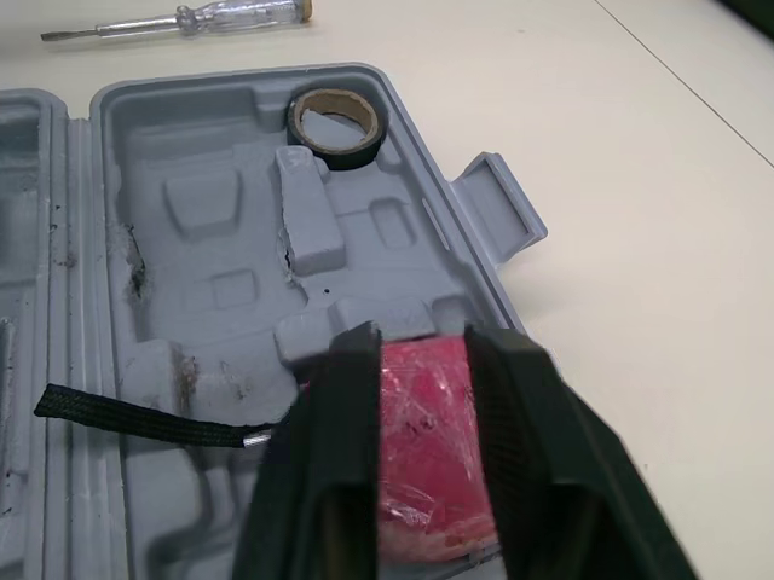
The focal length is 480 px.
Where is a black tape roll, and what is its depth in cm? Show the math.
Location: (327, 102)
Edges: (288, 129), (383, 129)
Size in the image = 383 - 288 = 95 px
Actual size ≈ 3.9 cm
Distance from the camera = focal length * actual size / size in the image = 480 * 3.9 / 95 = 19.7 cm
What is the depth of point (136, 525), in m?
0.108
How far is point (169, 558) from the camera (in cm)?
11.1
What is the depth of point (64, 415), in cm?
10.6
